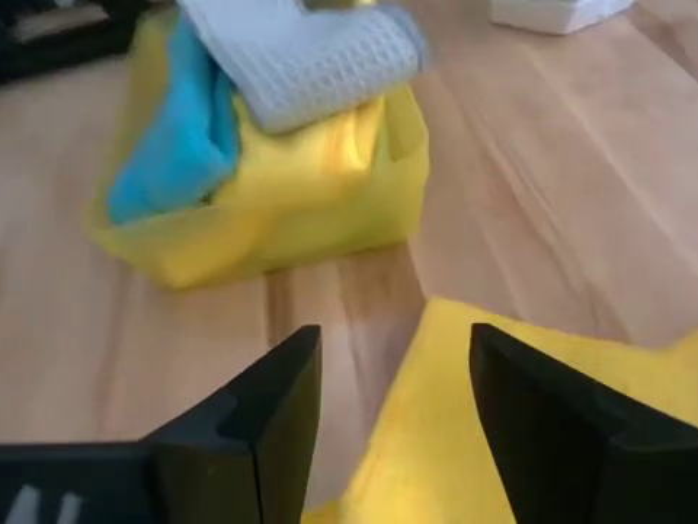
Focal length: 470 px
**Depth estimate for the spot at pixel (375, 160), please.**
Its depth is about 0.25 m.

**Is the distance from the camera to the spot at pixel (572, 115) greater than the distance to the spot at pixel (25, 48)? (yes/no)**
no

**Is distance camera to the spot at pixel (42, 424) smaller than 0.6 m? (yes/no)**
yes

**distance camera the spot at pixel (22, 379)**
About 0.28 m.

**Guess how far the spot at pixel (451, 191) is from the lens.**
Its depth is about 0.31 m.

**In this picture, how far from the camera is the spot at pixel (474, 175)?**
Somewhere near 0.31 m.

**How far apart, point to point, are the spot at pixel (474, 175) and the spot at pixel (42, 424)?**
They're about 0.29 m apart.

